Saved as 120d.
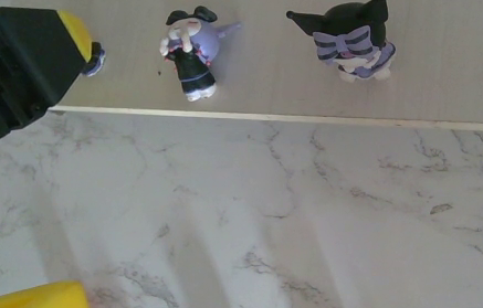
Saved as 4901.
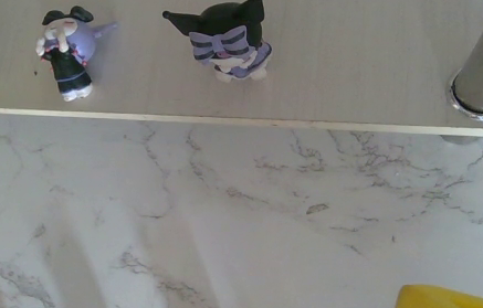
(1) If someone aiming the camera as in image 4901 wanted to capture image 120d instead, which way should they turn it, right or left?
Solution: left
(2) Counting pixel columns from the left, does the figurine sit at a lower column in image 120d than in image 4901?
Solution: no
